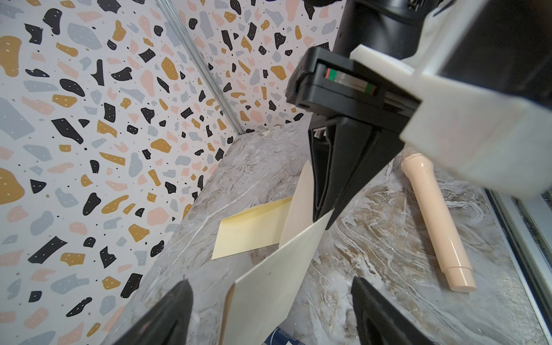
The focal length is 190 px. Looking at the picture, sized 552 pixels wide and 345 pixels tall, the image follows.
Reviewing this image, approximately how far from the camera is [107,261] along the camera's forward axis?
0.477 m

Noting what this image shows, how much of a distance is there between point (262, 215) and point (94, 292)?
42.9 centimetres

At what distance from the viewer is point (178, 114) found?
0.670m

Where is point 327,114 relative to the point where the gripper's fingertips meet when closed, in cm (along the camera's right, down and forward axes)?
(3.6, -9.1, 2.9)

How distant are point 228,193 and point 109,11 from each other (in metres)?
0.555

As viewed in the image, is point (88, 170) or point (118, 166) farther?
point (118, 166)

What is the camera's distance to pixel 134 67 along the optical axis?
0.559 m

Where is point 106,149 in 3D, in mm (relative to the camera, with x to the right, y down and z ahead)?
(-423, -79, 491)

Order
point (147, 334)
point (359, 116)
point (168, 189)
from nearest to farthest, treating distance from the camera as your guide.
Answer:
point (147, 334) → point (359, 116) → point (168, 189)

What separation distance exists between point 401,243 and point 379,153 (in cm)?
25.7

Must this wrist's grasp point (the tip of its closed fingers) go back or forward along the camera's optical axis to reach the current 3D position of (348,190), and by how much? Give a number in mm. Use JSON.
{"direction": "forward", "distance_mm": 40}

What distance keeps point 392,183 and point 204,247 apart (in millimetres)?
455

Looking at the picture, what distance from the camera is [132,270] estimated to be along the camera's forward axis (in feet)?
1.711

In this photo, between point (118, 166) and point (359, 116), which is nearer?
point (359, 116)

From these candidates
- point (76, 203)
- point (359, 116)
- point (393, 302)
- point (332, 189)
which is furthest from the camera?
point (76, 203)

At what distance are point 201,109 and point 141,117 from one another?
23.1cm

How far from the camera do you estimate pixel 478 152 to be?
4.8 centimetres

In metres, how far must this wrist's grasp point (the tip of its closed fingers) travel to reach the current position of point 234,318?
0.022

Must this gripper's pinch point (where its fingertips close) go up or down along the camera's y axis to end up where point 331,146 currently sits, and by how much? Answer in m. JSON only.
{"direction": "up", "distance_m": 0.072}

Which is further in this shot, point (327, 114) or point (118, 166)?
point (118, 166)

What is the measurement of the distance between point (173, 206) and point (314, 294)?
51.5 cm

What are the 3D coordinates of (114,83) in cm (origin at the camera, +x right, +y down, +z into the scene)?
(-42.2, -24.5, 51.5)

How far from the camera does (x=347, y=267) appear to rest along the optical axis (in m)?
0.319

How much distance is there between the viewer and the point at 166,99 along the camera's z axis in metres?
0.633

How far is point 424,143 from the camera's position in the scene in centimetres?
6.1

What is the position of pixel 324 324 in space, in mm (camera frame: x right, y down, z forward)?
(77, 194, 281)

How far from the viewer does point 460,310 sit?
0.763ft
